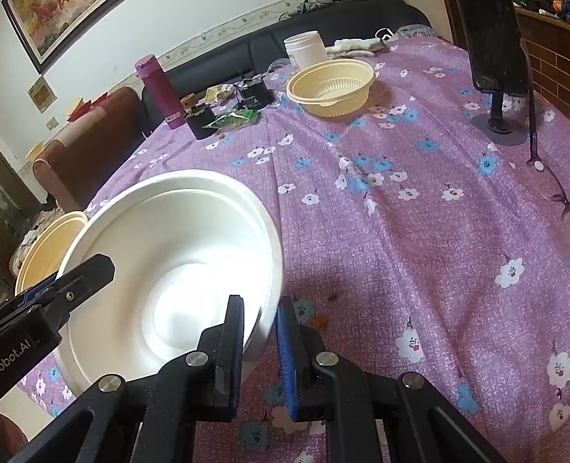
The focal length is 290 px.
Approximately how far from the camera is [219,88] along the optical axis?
0.68 meters

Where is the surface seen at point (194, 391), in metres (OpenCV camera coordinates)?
(-0.023, 0.044, 0.065)

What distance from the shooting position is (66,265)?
0.14m

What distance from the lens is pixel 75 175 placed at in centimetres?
121.3

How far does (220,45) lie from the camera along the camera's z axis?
148.8 cm

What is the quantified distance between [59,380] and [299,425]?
10.57 inches

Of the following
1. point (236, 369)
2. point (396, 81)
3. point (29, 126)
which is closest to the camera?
point (236, 369)

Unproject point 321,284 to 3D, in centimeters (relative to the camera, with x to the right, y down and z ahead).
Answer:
(2.8, 4.1, 21.6)

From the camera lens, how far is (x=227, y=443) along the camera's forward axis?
137mm

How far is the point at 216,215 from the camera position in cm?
17.2

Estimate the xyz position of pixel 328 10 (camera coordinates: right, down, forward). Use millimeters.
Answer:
(291, -1254, 1249)

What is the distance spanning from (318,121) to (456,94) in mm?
230

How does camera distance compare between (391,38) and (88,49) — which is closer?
(391,38)

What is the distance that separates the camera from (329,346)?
6.92 inches

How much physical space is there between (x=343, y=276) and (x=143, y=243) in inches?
5.89

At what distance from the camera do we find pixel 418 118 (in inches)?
12.82

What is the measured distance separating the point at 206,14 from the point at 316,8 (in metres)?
0.70

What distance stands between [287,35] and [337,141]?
1381 millimetres

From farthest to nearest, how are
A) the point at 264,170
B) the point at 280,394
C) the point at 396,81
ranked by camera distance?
the point at 396,81, the point at 264,170, the point at 280,394

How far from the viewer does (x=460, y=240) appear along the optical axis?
19.2 cm

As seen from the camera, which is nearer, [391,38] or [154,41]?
[391,38]

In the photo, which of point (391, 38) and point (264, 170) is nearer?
point (264, 170)

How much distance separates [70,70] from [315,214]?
2514 millimetres
